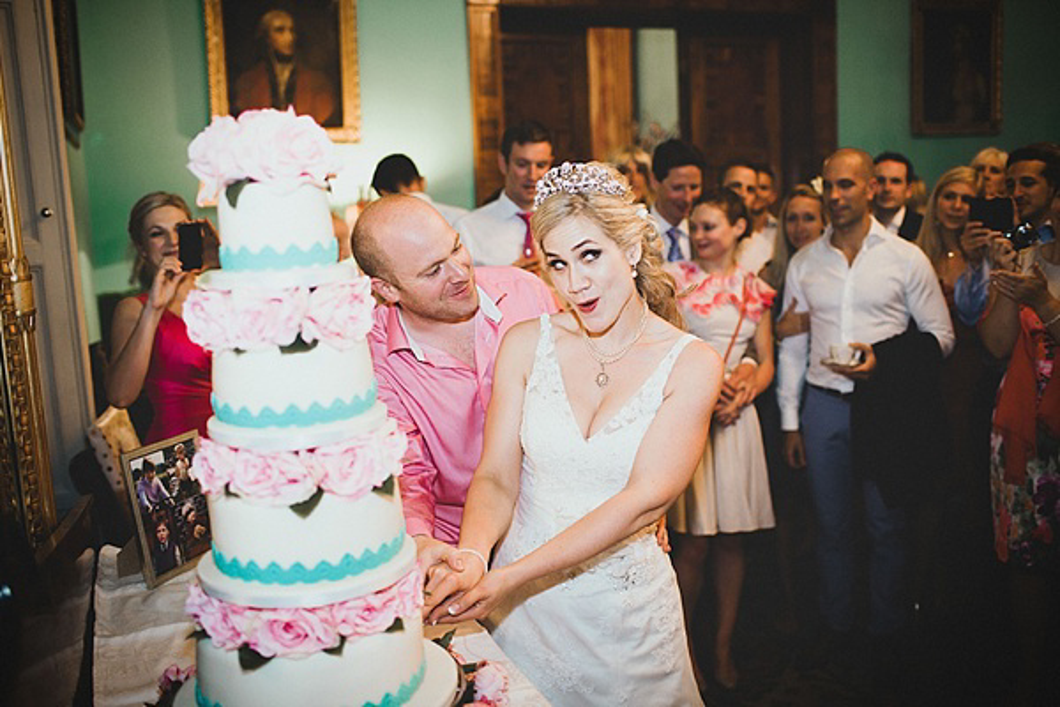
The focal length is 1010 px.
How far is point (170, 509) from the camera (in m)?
2.508
